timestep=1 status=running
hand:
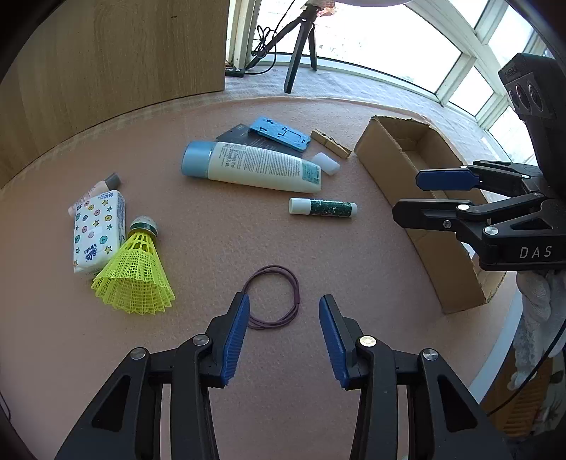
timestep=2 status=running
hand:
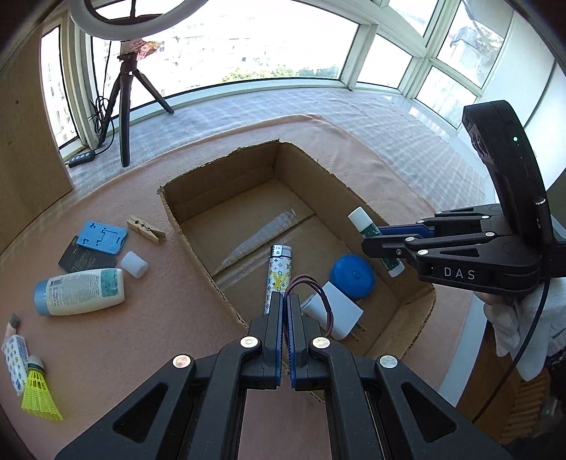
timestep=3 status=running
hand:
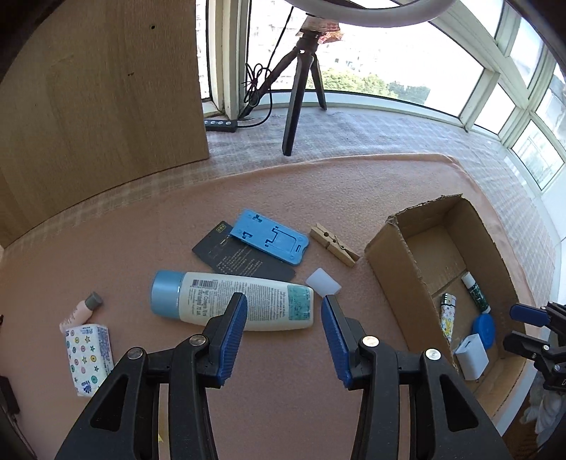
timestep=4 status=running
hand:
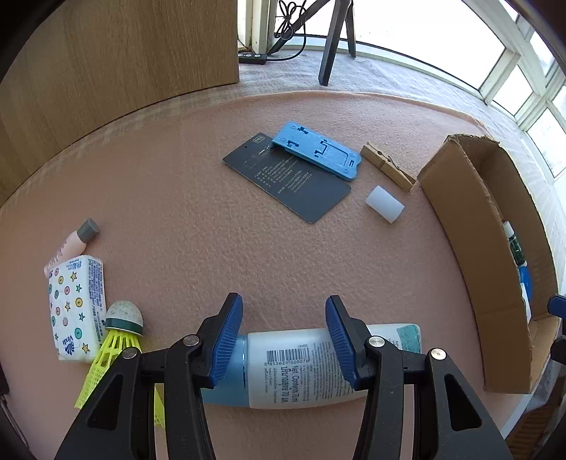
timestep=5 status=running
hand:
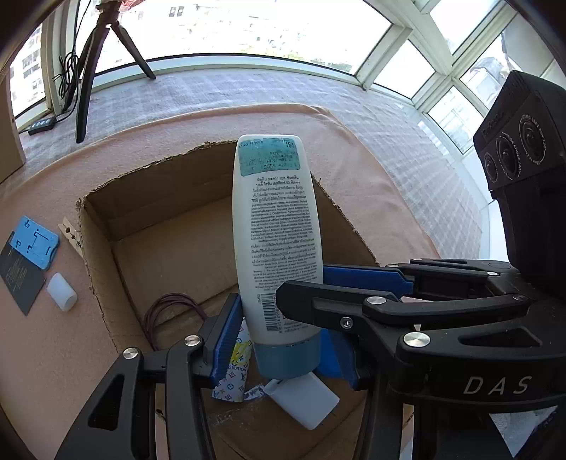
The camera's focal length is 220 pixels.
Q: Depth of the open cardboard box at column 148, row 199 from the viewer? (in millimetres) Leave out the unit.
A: 138
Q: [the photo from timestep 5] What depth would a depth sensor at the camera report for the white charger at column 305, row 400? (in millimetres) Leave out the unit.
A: 122
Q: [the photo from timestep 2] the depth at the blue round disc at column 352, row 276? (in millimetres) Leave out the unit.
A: 220
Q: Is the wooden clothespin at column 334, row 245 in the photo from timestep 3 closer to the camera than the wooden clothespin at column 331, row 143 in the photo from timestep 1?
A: yes
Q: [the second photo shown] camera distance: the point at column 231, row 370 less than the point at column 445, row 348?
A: yes
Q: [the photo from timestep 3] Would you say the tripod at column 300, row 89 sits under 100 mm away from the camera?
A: no
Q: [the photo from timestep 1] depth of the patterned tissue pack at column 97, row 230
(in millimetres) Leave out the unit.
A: 135
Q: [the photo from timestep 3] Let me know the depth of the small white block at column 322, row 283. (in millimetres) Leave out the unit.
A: 200
